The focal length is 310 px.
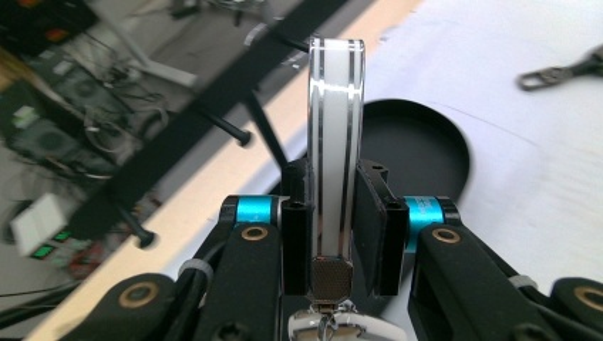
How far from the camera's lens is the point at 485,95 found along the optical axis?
345 mm

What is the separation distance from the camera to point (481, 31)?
15.47 inches

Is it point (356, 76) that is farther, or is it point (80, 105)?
point (80, 105)

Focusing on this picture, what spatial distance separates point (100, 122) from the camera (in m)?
1.36

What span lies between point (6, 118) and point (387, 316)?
1.46 m

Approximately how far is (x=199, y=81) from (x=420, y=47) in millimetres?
1301

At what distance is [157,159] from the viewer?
0.559ft

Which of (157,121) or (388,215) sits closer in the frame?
(388,215)

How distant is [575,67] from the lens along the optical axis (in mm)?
322

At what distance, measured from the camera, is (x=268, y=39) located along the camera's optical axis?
0.18 metres

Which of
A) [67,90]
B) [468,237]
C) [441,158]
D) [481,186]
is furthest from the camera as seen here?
[67,90]

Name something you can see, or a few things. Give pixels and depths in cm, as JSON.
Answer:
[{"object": "white key fob", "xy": [336, 142], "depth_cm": 9.4}]

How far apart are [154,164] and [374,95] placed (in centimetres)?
29.1

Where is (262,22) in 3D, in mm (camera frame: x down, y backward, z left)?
(-779, -1611, 206)

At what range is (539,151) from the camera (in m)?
0.30

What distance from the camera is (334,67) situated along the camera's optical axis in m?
0.09

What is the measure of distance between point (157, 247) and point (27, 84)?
1347 mm

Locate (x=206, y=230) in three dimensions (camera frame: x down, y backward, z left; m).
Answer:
(0.069, -0.354, 0.109)
